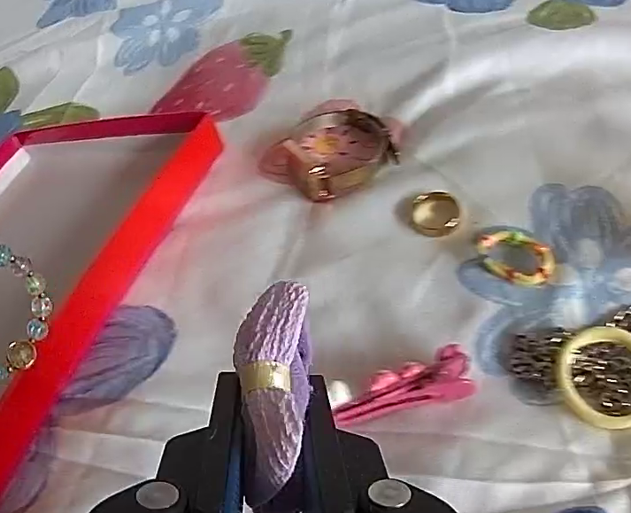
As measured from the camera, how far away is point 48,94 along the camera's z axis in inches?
17.80

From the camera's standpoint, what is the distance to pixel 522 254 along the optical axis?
0.22 meters

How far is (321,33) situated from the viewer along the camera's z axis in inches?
14.72

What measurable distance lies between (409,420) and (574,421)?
60mm

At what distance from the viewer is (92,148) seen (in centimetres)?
36.7

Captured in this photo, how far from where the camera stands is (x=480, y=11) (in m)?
0.35

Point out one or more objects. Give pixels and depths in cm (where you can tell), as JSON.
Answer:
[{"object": "pink watch", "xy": [338, 155], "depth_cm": 29.3}, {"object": "purple hair tie", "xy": [276, 376]}, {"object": "flowered bedsheet", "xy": [431, 40], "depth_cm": 33.2}, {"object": "red-rimmed box", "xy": [121, 261], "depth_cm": 25.4}]

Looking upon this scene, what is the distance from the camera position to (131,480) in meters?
0.18

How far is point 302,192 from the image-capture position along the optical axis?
0.923ft

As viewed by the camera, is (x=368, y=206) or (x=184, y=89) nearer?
(x=368, y=206)

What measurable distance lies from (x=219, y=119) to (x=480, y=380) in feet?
0.81

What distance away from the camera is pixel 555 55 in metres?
0.29

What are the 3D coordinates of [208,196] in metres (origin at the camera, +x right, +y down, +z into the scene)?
(-0.060, -0.034, 0.299)

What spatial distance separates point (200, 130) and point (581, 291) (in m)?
0.22

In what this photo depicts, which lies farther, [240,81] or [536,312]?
[240,81]

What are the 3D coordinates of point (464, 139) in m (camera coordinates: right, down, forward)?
(0.078, -0.060, 0.271)

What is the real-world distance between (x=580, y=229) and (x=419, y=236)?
0.241 feet

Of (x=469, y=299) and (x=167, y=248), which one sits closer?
(x=469, y=299)
